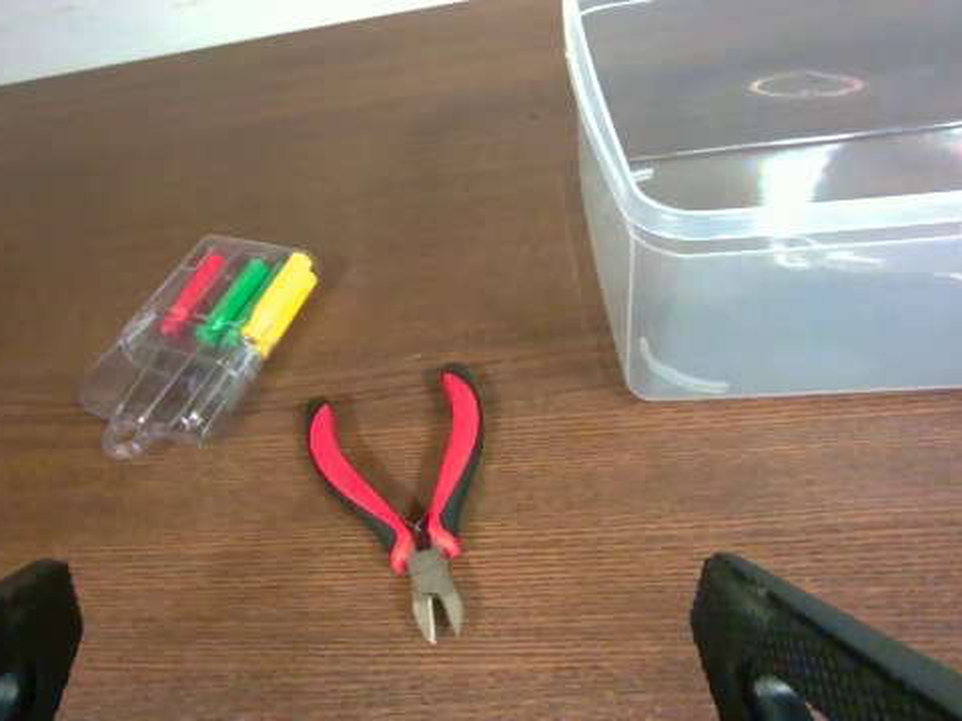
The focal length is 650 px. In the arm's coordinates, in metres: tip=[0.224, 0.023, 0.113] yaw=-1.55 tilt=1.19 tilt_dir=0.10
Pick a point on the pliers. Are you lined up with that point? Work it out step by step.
Pliers: at (413, 559)
Going straight down, the gripper lands: below the picture
Error right in the picture ≈ -0.012 m
Error up in the picture ≈ 0.058 m
Picture right, in the arm's axes = (cos(yaw), sin(yaw)) = (cos(-1.55), sin(-1.55)) = (0.021, -1.000)
Picture up, in the arm's axes = (-sin(yaw), cos(yaw)) = (1.000, 0.021)
Move = error right × picture right + error up × picture up = -0.012 × (0.021, -1.000) + 0.058 × (1.000, 0.021) = (0.058, 0.013) m
New position = tip + move = (0.224, 0.023) + (0.058, 0.013) = (0.282, 0.036) m
Length of the move = √(0.058² + 0.013²) = 0.059 m
Lined up (within 0.02 m)? 0.059 ≥ 0.02, so no
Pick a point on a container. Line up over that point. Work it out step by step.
Container: at (804, 129)
Going straight down, the gripper lands: below the picture
Error right in the picture ≈ 0.192 m
Error up in the picture ≈ 0.266 m
Picture right, in the arm's axes = (cos(yaw), sin(yaw)) = (cos(-1.55), sin(-1.55)) = (0.021, -1.000)
Picture up, in the arm's axes = (-sin(yaw), cos(yaw)) = (1.000, 0.021)
Move = error right × picture right + error up × picture up = 0.192 × (0.021, -1.000) + 0.266 × (1.000, 0.021) = (0.270, -0.186) m
New position = tip + move = (0.224, 0.023) + (0.270, -0.186) = (0.494, -0.163) m
Length of the move = √(0.270² + (-0.186)²) = 0.328 m
Lined up already (within 0.02 m)? 0.328 ≥ 0.02, so no
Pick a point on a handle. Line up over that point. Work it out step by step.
Handle: at (341, 479)
Going straight down, the gripper lands: below the picture
Error right in the picture ≈ -0.038 m
Error up in the picture ≈ 0.091 m
Picture right, in the arm's axes = (cos(yaw), sin(yaw)) = (cos(-1.55), sin(-1.55)) = (0.021, -1.000)
Picture up, in the arm's axes = (-sin(yaw), cos(yaw)) = (1.000, 0.021)
Move = error right × picture right + error up × picture up = -0.038 × (0.021, -1.000) + 0.091 × (1.000, 0.021) = (0.090, 0.040) m
New position = tip + move = (0.224, 0.023) + (0.090, 0.040) = (0.314, 0.063) m
Length of the move = √(0.090² + 0.040²) = 0.098 m
Lined up already (within 0.02 m)? 0.098 ≥ 0.02, so no
